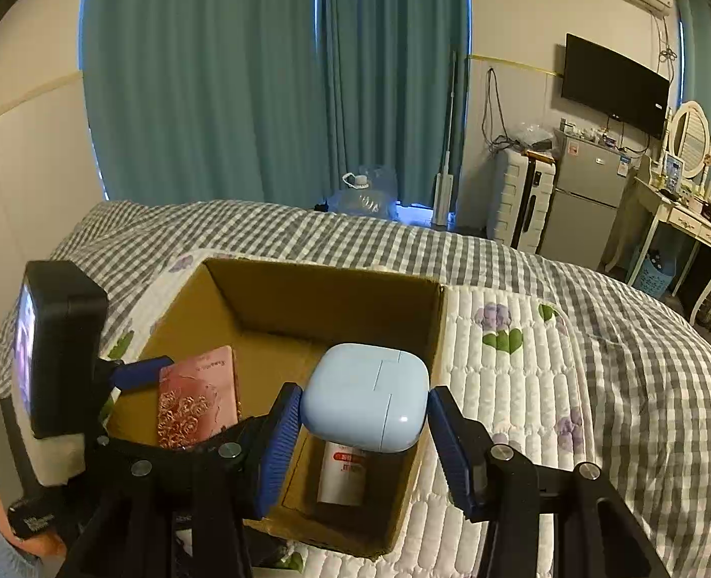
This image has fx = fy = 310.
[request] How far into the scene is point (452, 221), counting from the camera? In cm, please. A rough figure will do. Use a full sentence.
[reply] The distance from the camera to point (452, 221) is 206 cm.
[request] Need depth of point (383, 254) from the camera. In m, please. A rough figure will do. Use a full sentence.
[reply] The camera sees point (383, 254) at a depth of 0.42 m.
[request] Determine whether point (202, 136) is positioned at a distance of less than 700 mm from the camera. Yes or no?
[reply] no
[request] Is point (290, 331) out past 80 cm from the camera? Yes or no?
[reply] no
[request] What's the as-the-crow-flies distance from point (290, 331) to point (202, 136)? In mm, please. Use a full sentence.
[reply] The 3D distance between point (290, 331) and point (202, 136) comes to 1163 mm.
